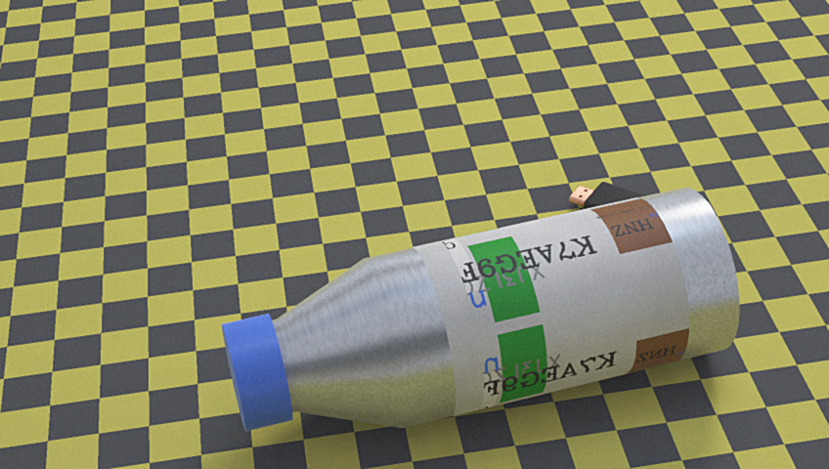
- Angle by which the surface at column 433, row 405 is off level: 80 deg
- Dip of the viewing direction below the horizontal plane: 38 deg
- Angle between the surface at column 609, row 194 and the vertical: 90 deg
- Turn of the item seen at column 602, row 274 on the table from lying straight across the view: 16 deg
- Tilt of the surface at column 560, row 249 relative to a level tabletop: 13 deg
